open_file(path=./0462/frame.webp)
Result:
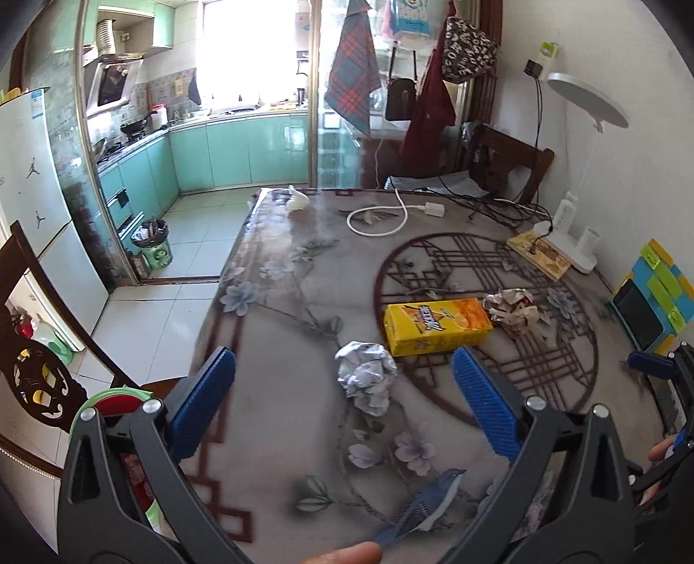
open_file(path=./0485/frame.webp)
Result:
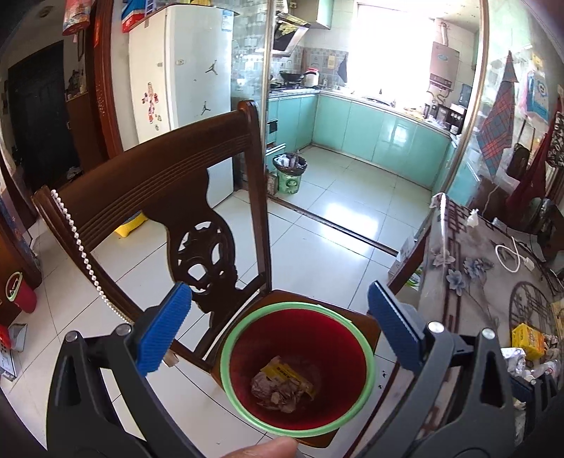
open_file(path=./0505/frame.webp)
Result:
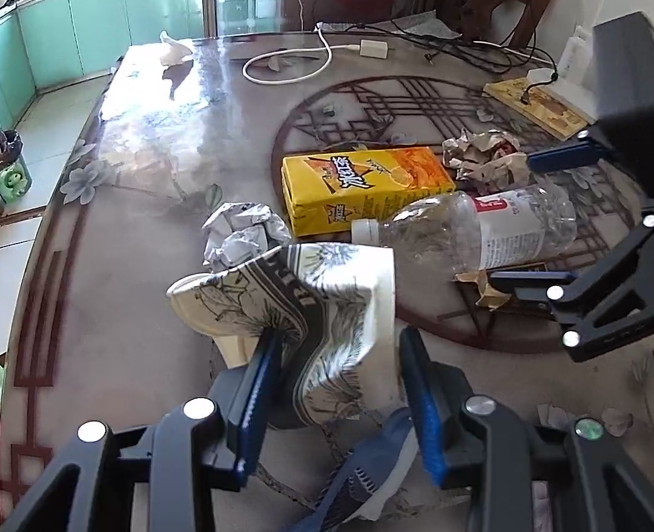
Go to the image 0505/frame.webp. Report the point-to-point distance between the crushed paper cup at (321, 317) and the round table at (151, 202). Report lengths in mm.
258 mm
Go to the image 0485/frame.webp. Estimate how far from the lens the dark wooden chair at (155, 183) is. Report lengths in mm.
273 mm
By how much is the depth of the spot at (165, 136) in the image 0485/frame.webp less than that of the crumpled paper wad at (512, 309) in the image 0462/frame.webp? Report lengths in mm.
41 mm
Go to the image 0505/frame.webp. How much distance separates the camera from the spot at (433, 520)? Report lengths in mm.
172 mm
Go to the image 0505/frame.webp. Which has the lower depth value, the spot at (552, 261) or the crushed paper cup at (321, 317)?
The crushed paper cup at (321, 317)
